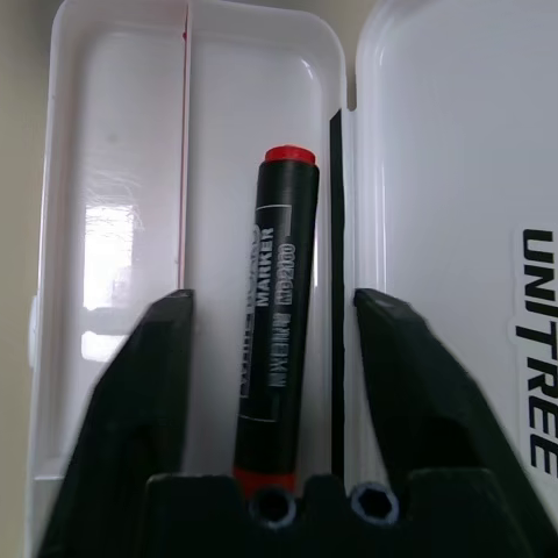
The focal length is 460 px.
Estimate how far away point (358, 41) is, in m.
0.15
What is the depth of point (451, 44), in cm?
12.2
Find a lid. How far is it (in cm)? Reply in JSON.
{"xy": [486, 124], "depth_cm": 11.3}
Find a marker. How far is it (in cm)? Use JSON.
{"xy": [287, 174], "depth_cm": 13.3}
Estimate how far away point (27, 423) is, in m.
0.13
